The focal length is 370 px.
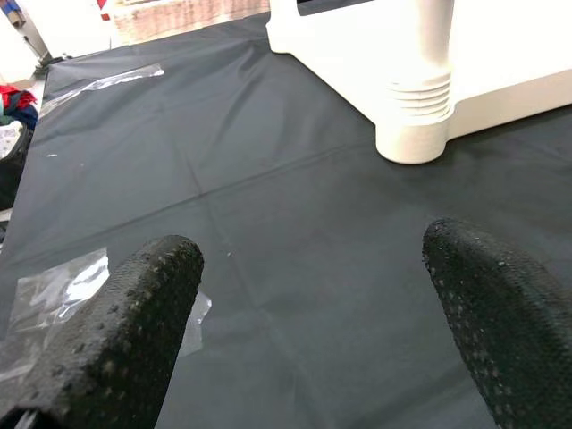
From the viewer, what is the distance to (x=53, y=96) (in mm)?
483

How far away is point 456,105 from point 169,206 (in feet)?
0.753

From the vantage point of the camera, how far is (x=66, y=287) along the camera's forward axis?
0.236m

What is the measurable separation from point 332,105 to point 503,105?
0.153 m

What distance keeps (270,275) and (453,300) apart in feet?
0.468

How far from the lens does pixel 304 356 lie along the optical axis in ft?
0.595

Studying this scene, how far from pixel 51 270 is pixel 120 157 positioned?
0.435 feet

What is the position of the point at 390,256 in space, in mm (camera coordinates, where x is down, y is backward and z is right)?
(26, -219, 60)

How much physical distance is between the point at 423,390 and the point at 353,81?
0.917ft

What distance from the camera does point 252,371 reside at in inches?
7.02

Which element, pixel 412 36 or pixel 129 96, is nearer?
pixel 412 36

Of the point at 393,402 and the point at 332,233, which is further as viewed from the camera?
the point at 332,233

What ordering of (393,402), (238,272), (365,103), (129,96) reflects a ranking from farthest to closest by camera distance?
(129,96) → (365,103) → (238,272) → (393,402)

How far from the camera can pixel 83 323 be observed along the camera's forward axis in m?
0.063

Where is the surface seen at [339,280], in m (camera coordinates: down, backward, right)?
(0.039, -0.212, 0.028)

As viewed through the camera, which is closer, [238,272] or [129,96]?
[238,272]

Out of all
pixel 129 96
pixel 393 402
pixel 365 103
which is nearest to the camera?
pixel 393 402

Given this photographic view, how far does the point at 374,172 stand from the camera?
27.8 centimetres

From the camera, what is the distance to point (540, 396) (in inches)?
2.47

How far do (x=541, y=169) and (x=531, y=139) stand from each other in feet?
0.121

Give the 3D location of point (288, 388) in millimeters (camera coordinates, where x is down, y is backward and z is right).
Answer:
(83, -171, -1)

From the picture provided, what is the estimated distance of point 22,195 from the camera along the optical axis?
0.320 m

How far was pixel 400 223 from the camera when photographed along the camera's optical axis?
237 millimetres
